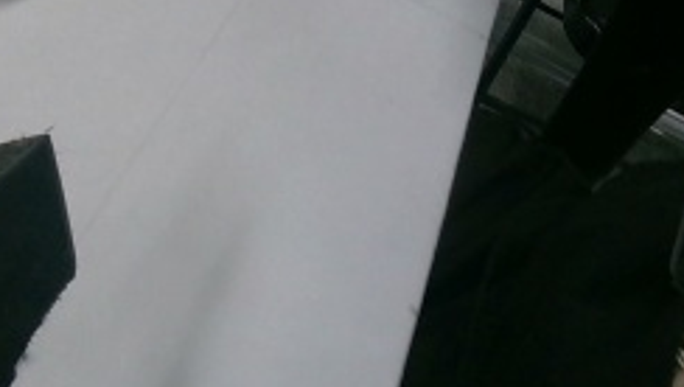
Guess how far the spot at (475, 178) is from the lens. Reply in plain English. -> The camera is separated from the spot at (475, 178) by 31.9 centimeters.
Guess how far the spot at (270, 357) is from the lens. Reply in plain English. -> The camera is separated from the spot at (270, 357) by 17.9 centimeters.
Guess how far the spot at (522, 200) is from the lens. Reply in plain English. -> The camera is separated from the spot at (522, 200) by 31.7 centimeters.
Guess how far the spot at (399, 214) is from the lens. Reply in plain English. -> The camera is separated from the spot at (399, 214) by 22.3 centimeters.
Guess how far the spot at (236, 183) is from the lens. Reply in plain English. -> The camera is separated from the spot at (236, 183) by 20.7 centimeters.
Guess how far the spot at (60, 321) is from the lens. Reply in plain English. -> The camera is separated from the spot at (60, 321) by 16.4 centimeters.
